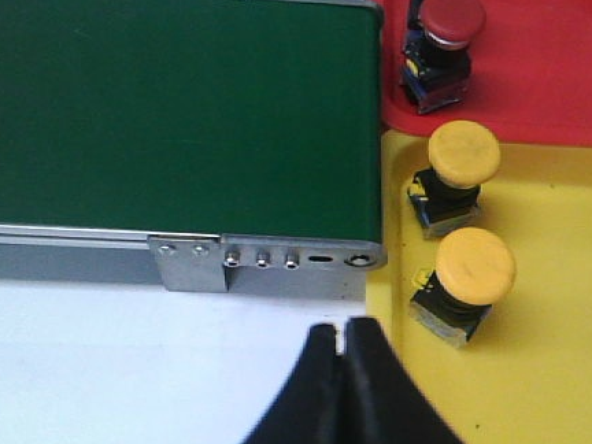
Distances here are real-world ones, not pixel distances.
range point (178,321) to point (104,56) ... 147 mm
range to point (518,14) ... 470 mm
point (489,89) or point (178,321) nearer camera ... point (178,321)
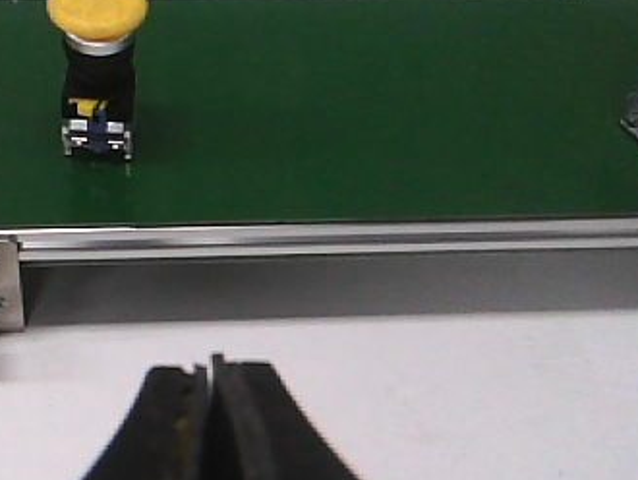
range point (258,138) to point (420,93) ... 84 mm
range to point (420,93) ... 452 mm
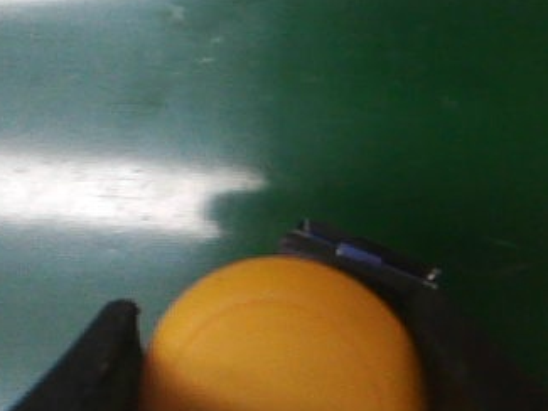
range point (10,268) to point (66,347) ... 30 mm
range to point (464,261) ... 262 mm
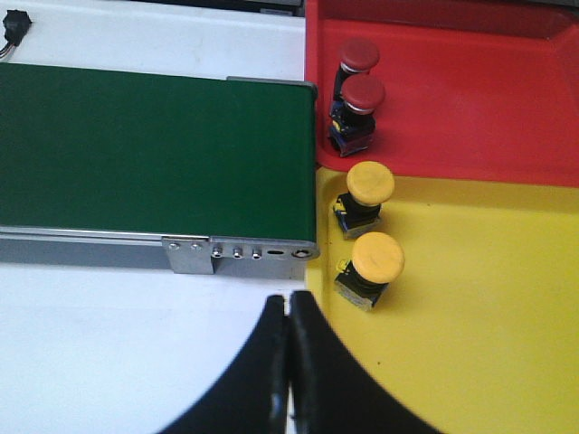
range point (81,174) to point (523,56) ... 495 mm
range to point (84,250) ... 377 mm
